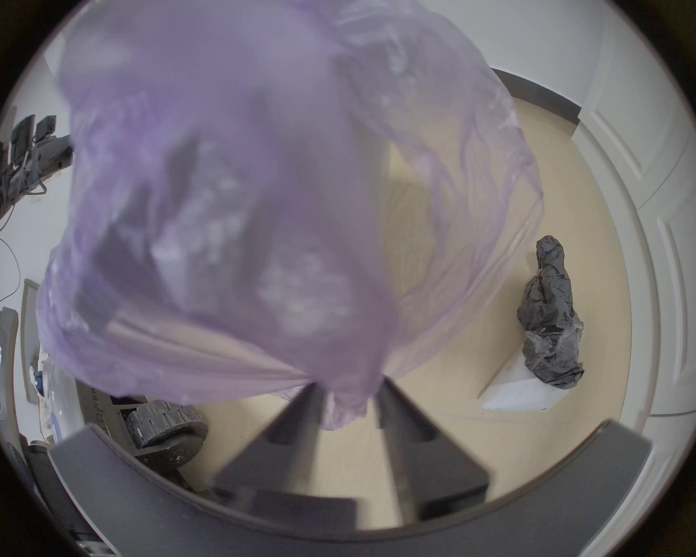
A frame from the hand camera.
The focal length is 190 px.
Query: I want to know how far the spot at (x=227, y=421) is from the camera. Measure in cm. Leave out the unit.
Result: 22.2
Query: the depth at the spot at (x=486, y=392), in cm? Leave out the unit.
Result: 17.8
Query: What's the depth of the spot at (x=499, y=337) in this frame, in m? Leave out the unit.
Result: 0.196
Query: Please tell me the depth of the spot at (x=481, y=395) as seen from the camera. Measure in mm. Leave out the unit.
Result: 179
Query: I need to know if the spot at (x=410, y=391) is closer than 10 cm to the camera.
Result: no
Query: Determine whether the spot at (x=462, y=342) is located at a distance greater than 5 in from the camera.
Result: yes
